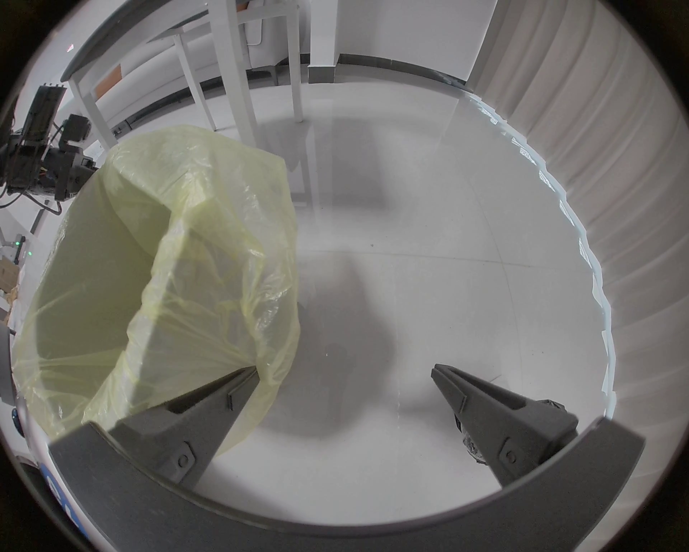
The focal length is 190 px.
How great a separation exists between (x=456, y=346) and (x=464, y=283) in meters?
0.119

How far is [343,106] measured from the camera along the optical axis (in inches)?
22.21

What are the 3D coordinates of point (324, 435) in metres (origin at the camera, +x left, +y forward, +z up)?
(0.029, 0.214, -0.224)

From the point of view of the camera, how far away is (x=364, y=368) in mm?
255

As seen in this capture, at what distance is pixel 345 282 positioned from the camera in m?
0.301

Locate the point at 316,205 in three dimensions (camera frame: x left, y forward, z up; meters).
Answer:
(0.057, 0.357, 0.141)

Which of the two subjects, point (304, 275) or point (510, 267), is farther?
point (510, 267)

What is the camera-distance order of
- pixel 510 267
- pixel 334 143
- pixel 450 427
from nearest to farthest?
pixel 450 427
pixel 510 267
pixel 334 143

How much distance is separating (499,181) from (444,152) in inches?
8.37

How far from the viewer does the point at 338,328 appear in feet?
0.898

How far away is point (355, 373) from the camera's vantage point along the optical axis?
0.251 meters

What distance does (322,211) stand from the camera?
1.153ft

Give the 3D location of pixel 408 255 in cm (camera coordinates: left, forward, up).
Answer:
(-11.5, 32.7, 3.8)

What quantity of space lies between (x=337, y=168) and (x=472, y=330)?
17.42 inches

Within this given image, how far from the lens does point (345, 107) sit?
558 mm

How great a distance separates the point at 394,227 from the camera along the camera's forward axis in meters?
0.349

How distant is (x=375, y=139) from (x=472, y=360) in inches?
23.44

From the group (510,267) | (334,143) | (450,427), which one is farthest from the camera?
(334,143)

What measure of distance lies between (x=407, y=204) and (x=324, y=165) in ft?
0.721

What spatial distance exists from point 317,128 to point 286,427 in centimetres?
72.5

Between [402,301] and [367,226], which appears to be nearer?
[402,301]

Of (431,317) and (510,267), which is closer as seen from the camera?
(431,317)

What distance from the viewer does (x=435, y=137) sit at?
519 mm
